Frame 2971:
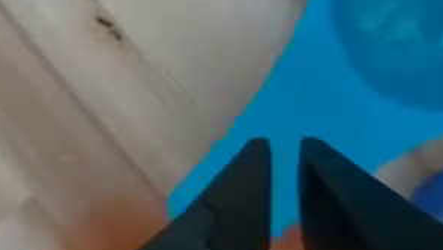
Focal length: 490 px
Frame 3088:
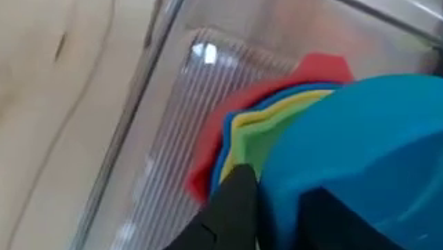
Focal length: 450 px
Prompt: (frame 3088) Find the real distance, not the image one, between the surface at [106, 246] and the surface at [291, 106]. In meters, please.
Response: Estimated: 0.119m.

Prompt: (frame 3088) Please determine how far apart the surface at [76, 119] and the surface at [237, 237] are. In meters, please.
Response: Roughly 0.151m.

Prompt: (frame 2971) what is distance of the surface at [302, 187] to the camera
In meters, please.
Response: Roughly 0.102m.

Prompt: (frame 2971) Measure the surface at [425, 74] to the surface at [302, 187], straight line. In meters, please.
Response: Looks like 0.070m.

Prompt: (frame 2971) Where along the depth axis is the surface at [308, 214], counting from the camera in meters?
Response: It's 0.097m away.

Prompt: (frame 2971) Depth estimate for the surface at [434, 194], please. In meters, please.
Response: I'd say 0.155m.

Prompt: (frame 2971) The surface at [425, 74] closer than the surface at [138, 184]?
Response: yes

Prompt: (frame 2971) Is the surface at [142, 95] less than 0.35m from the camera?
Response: yes

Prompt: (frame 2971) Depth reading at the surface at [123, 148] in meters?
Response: Depth: 0.170m.

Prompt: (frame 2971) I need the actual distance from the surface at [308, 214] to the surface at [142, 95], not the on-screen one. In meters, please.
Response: Close to 0.085m.

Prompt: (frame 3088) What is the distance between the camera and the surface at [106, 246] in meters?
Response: Close to 0.214m.

